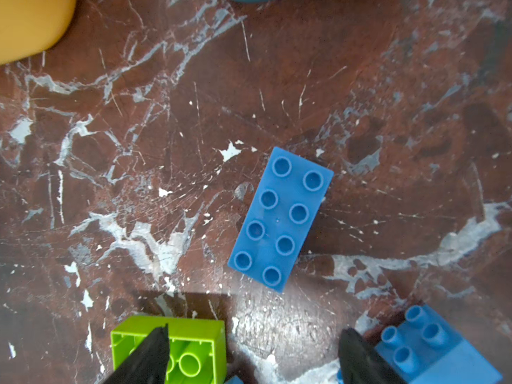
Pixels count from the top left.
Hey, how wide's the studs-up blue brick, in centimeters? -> 3
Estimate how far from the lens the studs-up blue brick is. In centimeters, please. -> 12
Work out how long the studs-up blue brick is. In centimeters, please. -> 6
